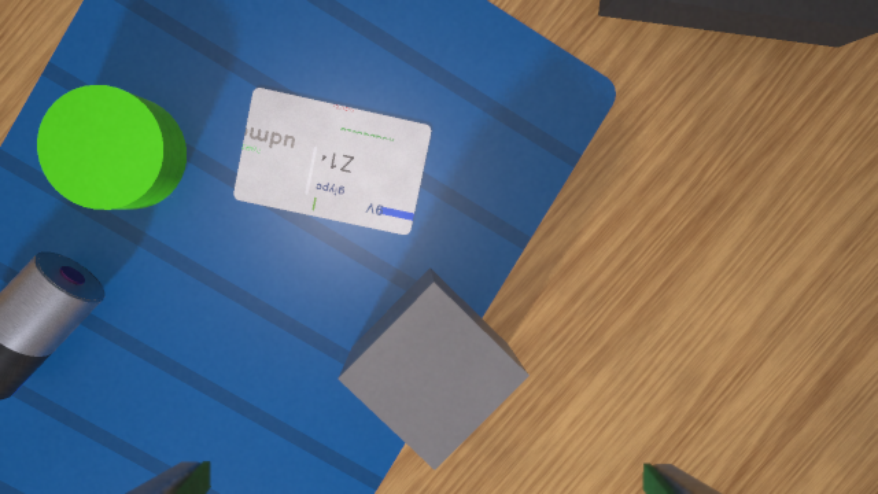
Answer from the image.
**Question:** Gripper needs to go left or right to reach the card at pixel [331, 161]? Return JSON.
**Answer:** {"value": "left"}

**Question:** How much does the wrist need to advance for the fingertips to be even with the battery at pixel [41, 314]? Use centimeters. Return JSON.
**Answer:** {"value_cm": 11.3}

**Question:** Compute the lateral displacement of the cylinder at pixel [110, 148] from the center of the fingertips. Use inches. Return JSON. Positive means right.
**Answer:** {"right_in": -5.4}

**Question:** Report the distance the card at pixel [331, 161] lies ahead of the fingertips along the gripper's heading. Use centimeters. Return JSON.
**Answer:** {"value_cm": 14.7}

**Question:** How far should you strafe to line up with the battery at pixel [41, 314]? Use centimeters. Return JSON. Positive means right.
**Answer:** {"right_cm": -16.5}

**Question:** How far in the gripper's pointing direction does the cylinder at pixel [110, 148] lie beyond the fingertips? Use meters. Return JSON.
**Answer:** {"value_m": 0.120}

